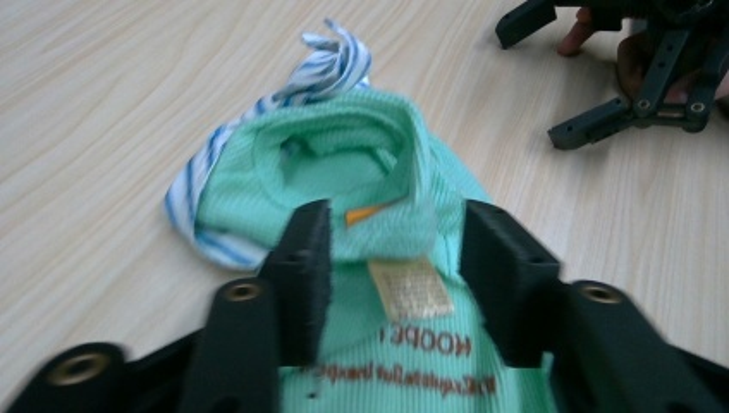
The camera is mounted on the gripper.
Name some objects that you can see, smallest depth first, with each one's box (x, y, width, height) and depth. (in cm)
1. green fabric bag: [198, 89, 356, 324]; 17.4 cm
2. blue striped ribbon: [165, 19, 206, 251]; 19.0 cm

